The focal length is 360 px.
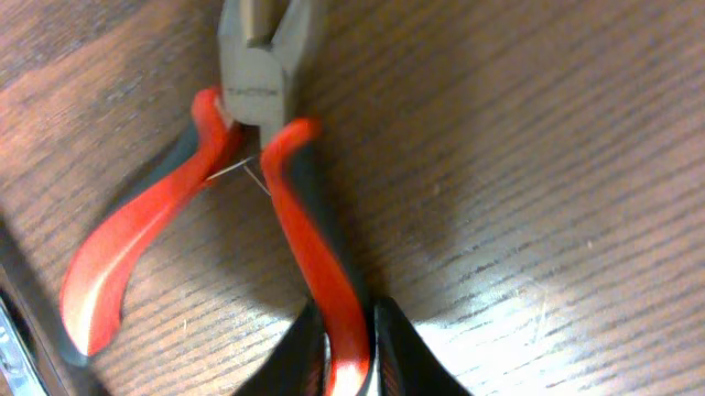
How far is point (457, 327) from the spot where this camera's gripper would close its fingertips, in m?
0.029

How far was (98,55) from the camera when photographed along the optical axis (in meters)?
0.082

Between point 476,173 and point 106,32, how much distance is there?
9.1cm

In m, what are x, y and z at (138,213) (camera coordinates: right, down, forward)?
(-0.053, 0.004, 0.090)

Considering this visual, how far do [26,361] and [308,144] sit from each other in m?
0.101

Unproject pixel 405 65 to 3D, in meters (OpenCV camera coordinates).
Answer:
(0.012, -0.029, 0.078)

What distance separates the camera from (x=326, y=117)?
0.082 meters

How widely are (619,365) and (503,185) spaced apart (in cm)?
6.1

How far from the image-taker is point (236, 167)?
8.7 cm

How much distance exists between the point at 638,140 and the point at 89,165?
131 millimetres

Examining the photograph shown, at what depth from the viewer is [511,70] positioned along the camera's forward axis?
0.076 metres

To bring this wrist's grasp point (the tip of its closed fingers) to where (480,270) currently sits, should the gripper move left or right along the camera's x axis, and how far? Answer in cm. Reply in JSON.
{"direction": "right", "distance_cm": 3.3}

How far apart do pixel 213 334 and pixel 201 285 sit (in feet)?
0.053

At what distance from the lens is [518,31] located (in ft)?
0.242

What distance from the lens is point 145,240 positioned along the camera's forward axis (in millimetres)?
94

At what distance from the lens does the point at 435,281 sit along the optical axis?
0.302 feet

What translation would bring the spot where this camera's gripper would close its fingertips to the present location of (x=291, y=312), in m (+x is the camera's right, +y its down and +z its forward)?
(-0.016, -0.003, 0.003)

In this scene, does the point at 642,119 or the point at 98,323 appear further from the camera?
the point at 98,323

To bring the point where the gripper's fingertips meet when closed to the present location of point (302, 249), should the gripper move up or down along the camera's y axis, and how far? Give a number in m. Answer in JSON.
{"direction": "up", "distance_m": 0.023}

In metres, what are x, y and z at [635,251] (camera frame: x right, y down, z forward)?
(0.069, 0.013, 0.086)

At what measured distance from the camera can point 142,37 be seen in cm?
8.0

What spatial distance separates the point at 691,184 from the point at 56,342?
0.175 m

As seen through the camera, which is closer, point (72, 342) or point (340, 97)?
point (340, 97)

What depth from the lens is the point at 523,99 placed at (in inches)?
3.06
